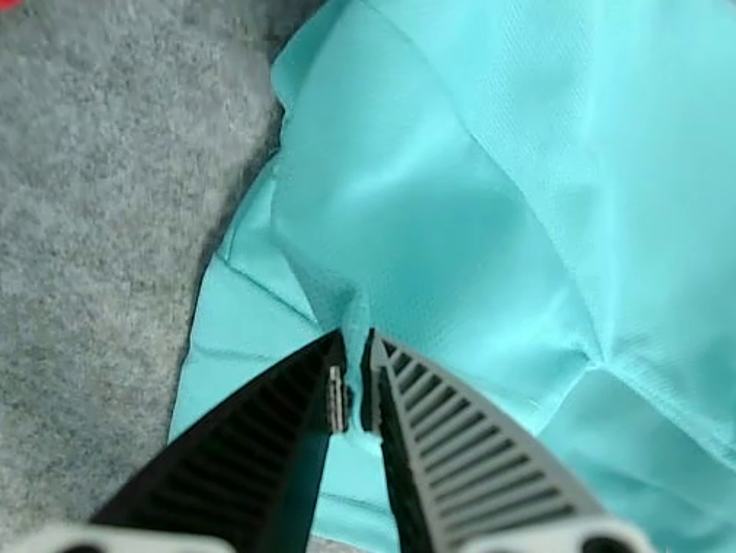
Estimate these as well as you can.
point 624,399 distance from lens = 22 cm
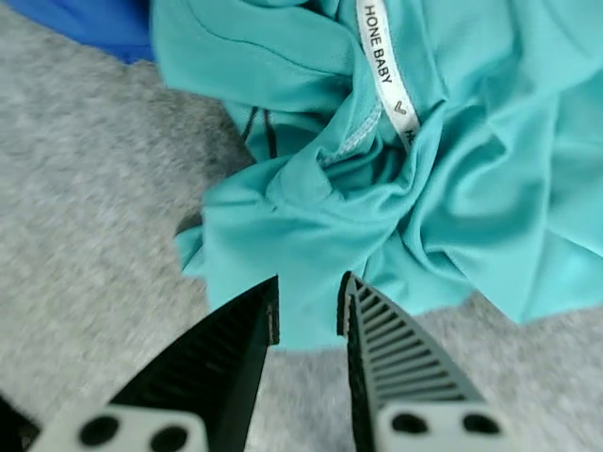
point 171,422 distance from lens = 7 cm
